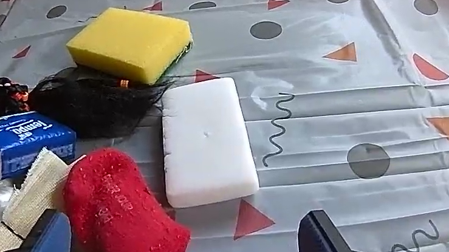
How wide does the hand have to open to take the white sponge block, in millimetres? 56
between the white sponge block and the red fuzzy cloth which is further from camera white sponge block
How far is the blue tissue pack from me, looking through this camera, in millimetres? 224
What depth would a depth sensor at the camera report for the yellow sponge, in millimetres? 325
